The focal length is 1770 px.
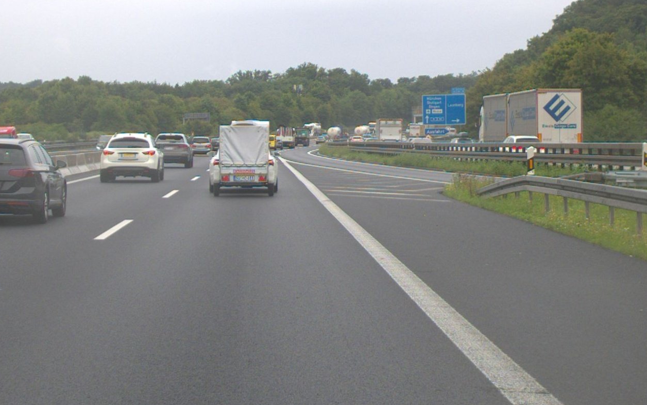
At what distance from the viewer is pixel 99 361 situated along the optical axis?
1185 cm

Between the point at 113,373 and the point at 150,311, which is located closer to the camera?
the point at 113,373

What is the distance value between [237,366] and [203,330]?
90.8 inches

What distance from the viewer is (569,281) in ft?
61.8

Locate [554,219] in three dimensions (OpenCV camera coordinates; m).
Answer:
(4.08, 0.29, 31.43)

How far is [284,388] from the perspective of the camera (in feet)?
35.7

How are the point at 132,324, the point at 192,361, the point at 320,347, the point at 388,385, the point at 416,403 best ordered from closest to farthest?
the point at 416,403 < the point at 388,385 < the point at 192,361 < the point at 320,347 < the point at 132,324

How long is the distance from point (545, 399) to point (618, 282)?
8.58 m

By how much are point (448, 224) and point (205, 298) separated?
46.6 ft

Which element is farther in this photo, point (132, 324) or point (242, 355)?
point (132, 324)

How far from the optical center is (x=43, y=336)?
527 inches

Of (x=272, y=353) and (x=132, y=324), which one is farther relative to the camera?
(x=132, y=324)

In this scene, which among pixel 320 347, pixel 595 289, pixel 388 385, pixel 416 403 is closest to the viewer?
pixel 416 403

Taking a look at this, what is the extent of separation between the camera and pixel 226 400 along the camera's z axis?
10228mm

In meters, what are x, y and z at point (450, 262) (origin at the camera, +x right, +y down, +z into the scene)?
(1.54, 0.72, 21.35)

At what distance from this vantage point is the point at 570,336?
1374cm

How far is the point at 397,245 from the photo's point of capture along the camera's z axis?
2490cm

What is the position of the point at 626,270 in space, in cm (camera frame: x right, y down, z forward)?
(347, 77, 2035)

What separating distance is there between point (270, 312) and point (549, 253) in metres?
8.85

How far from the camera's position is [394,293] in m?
17.3

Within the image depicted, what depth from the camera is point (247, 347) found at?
12762 mm

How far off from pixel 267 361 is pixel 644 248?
12.4 m

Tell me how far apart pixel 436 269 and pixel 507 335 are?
6629 millimetres
